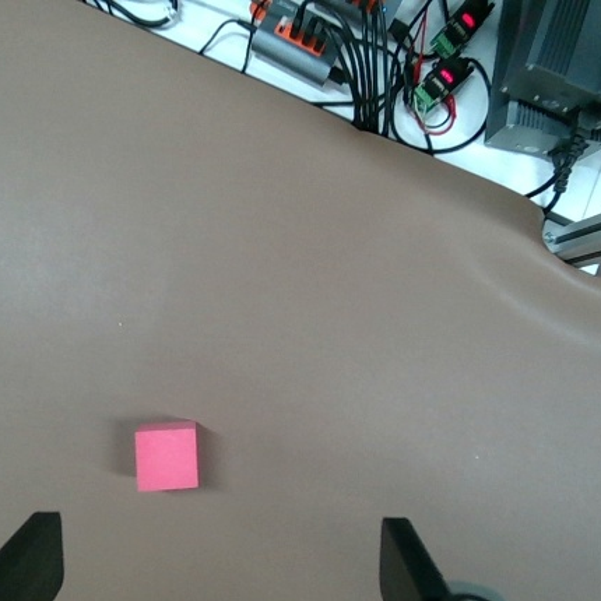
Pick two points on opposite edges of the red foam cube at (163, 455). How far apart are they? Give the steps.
True size ≈ 6.1 cm
Endpoints: (136, 457), (199, 454)
Size in the image = √((199 - 136)² + (457 - 454)²) = 63 px
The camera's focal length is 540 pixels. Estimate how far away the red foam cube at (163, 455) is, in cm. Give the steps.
Depth = focal length · true size / size in the image = 540 · 6.1 / 63 = 52.3 cm
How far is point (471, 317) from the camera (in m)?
0.63
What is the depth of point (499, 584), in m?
0.62
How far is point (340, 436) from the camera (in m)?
0.61
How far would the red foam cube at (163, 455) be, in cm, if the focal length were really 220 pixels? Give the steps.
Depth = focal length · true size / size in the image = 220 · 6.1 / 63 = 21.3 cm
